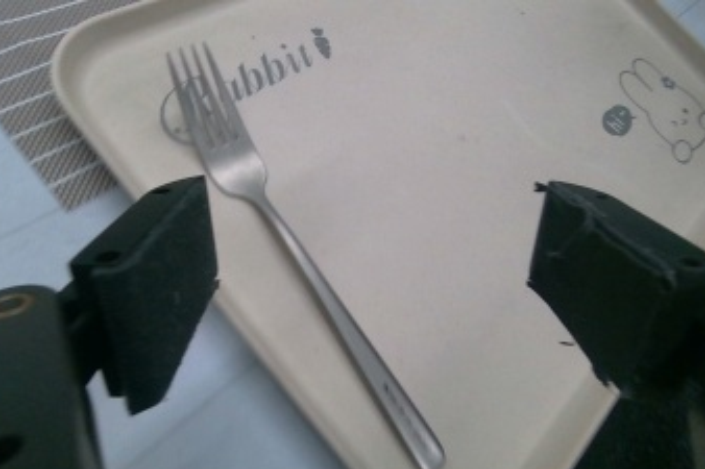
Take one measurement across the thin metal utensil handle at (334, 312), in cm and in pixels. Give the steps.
True size ≈ 13.0 cm
Opposite edges: (257, 196), (437, 467)
Size in pixels = √((437 − 257)² + (467 − 196)²) = 325 px
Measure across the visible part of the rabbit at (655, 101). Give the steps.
True size ≈ 7.1 cm
Opposite edges: (622, 71), (701, 143)
Size in pixels = √((701 − 622)² + (143 − 71)²) = 107 px
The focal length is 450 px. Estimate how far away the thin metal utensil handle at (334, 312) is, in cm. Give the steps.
Depth = focal length × true size ÷ size in pixels = 450 × 13.0 ÷ 325 = 18.0 cm
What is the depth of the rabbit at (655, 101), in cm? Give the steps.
Depth = focal length × true size ÷ size in pixels = 450 × 7.1 ÷ 107 = 29.9 cm
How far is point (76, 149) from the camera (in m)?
0.18
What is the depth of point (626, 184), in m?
0.26
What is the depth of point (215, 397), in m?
0.16
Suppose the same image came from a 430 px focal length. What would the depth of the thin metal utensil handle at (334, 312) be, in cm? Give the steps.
Depth = focal length × true size ÷ size in pixels = 430 × 13.0 ÷ 325 = 17.2 cm
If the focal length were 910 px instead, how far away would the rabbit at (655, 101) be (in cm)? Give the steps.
Depth = focal length × true size ÷ size in pixels = 910 × 7.1 ÷ 107 = 60.4 cm
